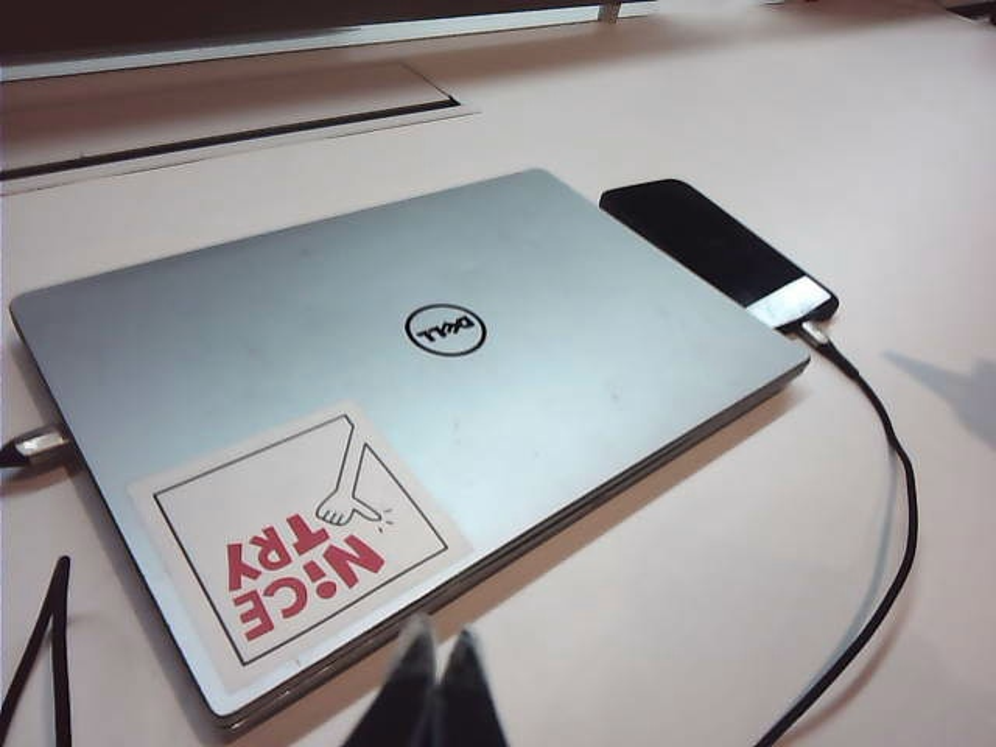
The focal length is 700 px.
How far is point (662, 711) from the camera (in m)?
0.244
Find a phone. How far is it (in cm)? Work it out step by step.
Pixel: (669, 210)
Opposite edges: (631, 186), (821, 320)
Apparent size = √((821 - 631)² + (320 - 186)²) = 232 px
True size ≈ 16.3 cm
Depth = focal length × true size / apparent size = 700 × 16.3 / 232 = 49.2 cm
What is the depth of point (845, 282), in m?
0.474
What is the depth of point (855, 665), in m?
0.268
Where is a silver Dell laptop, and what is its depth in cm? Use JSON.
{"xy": [330, 419], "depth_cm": 29.3}
